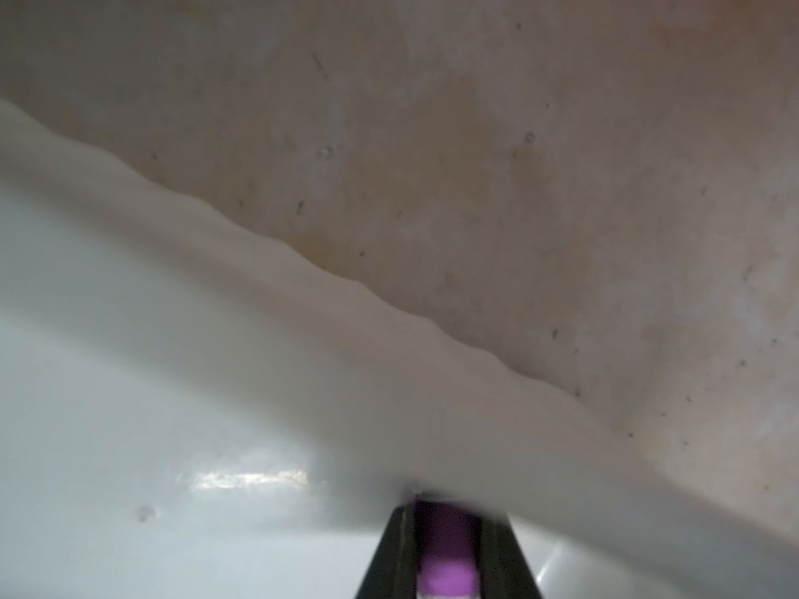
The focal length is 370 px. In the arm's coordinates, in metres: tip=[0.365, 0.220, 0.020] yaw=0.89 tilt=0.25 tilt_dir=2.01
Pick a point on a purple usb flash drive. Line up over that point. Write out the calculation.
Purple usb flash drive: at (446, 556)
Going straight down, the gripper lands at: (436, 530)
Error right in the image ≈ 0.001 m
Error up in the image ≈ 0.003 m
Image right, in the arm's axes = (cos(yaw), sin(yaw)) = (cos(0.89), sin(0.89)) = (0.629, 0.777)
Image up, in the arm's axes = (-sin(yaw), cos(yaw)) = (-0.777, 0.629)
Move = error right × image right + error up × image up = 0.001 × (0.629, 0.777) + 0.003 × (-0.777, 0.629) = (-0.002, 0.003) m
Target = tip + move = (0.365, 0.220) + (-0.002, 0.003) = (0.363, 0.223) m
Length of the move = √((-0.002)² + 0.003²) = 0.004 m
Lined up before the move (within 0.02 m)? 0.004 < 0.02, so yes
